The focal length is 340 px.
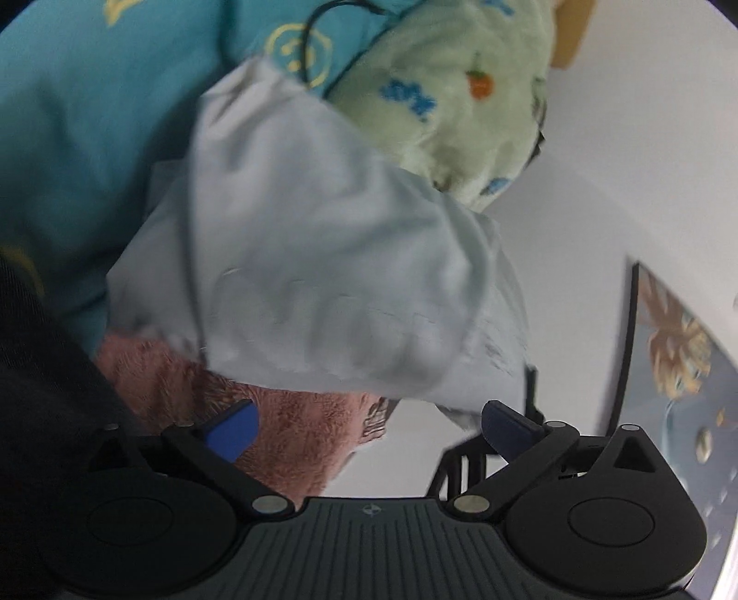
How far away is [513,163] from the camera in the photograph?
462mm

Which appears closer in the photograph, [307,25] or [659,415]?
[307,25]

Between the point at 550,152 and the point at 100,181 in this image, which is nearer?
the point at 100,181

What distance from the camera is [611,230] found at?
102.1 centimetres

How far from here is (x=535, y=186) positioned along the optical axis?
41.20 inches

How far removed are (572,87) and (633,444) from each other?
4.463 ft

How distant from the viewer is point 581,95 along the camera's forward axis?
0.89 m

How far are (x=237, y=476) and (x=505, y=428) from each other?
0.09 metres

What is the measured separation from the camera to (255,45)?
18.2cm

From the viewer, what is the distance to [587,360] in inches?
30.30

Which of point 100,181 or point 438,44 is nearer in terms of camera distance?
point 100,181

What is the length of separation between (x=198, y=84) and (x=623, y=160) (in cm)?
144.1

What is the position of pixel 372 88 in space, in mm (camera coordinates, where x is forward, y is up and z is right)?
(313, 246, 1)

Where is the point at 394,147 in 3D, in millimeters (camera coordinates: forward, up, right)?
(333, 179, 23)

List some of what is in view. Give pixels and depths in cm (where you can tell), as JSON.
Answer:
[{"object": "pale grey-white garment", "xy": [323, 277]}, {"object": "green fluffy blanket", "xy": [452, 102], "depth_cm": 33.0}, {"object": "teal bedsheet", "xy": [83, 139]}]

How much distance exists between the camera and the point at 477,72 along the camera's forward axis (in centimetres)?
32.7

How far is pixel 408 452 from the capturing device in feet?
2.03

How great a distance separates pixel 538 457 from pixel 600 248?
1.18 metres
